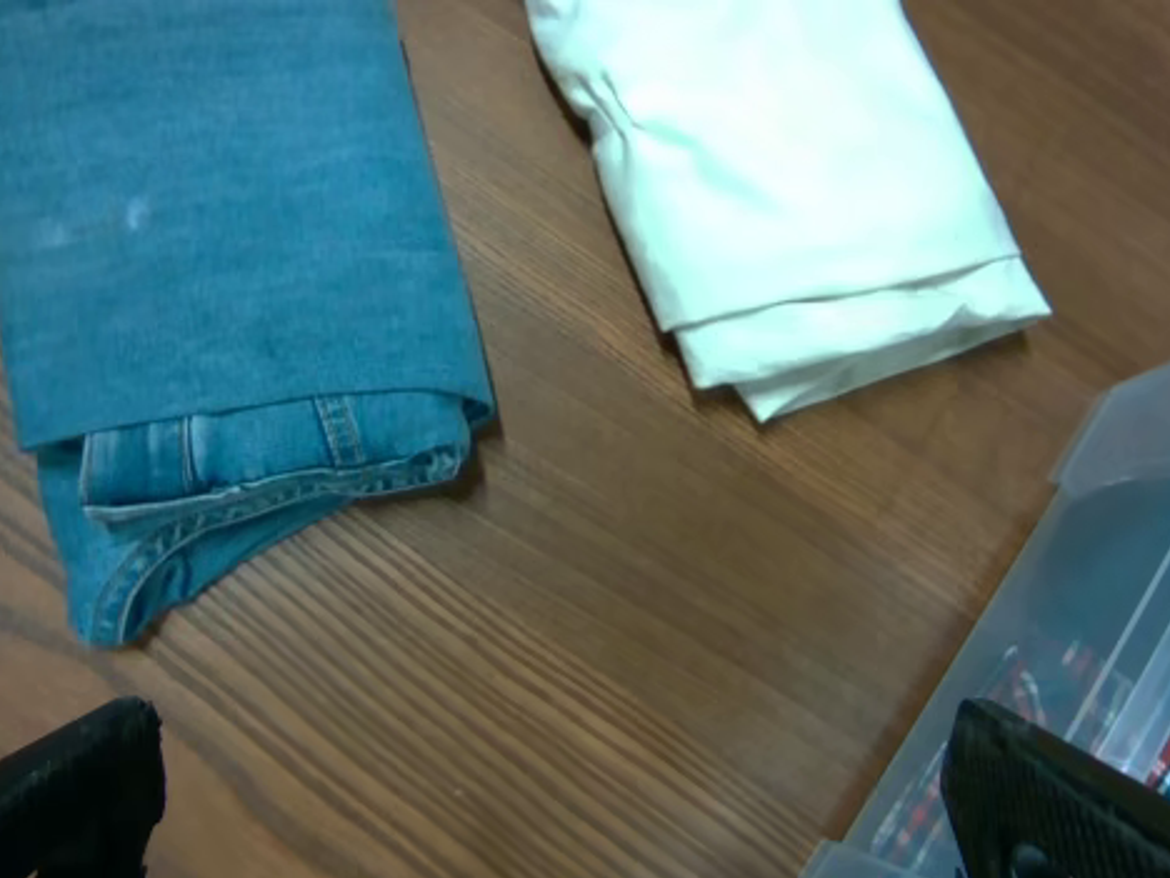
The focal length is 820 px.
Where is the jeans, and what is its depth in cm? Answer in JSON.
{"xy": [248, 383], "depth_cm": 29.7}
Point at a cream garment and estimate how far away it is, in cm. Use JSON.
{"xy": [821, 246], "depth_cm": 35.0}
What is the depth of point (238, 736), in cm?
32.4
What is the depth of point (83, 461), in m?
0.290
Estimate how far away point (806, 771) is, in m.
0.357
